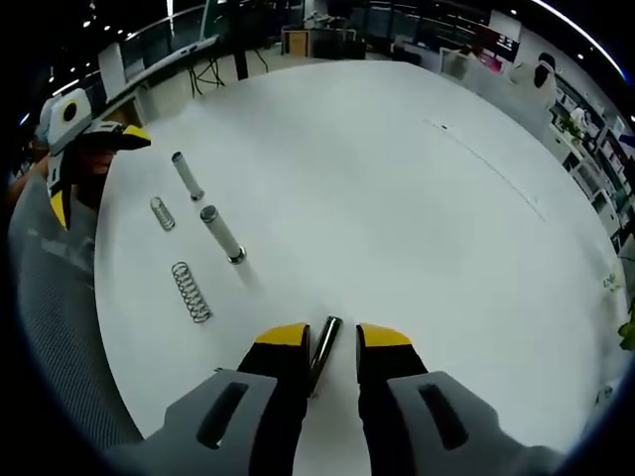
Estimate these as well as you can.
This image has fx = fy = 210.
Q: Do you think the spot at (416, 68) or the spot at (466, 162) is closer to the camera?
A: the spot at (466, 162)
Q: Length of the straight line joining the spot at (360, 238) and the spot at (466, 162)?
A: ~23.4 cm
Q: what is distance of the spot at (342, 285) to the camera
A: ~15.2 cm
